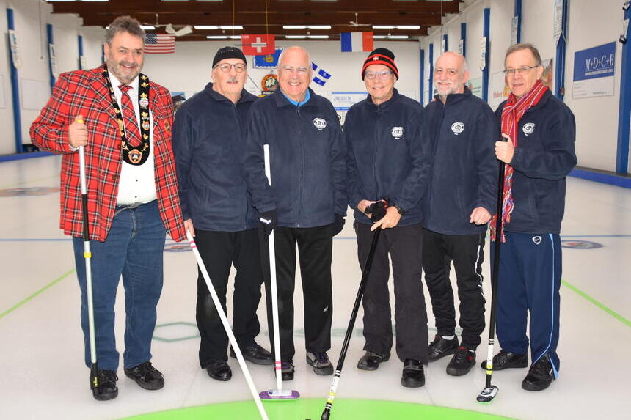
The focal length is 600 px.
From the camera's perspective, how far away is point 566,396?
281 cm

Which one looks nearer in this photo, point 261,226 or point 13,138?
point 261,226

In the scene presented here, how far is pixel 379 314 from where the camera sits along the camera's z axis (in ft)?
10.5

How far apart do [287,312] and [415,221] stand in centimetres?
80

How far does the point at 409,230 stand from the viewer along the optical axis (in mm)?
3023

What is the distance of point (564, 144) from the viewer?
278 cm

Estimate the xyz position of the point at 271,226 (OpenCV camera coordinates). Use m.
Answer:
(-0.21, 0.08, 2.84)

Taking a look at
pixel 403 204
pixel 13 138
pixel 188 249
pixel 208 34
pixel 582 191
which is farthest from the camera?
pixel 208 34

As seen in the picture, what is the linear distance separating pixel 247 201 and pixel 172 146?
0.47 meters

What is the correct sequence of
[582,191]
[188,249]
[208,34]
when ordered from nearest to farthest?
[188,249] → [582,191] → [208,34]

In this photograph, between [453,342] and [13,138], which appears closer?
[453,342]

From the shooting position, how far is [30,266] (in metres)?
5.36

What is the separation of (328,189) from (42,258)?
380cm

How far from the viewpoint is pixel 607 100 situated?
1160cm

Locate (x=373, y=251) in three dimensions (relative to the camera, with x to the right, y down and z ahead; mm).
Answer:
(278, 199, 2891)

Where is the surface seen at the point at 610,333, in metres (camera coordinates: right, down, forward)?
(1.80, 0.76, 3.64)

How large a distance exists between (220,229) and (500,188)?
1390mm

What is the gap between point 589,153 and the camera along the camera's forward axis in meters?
12.6

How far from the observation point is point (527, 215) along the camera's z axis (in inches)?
114

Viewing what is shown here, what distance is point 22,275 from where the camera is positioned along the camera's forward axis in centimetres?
504

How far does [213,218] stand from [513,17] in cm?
1505

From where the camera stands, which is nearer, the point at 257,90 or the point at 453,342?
the point at 453,342

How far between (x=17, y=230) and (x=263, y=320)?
4.33 m
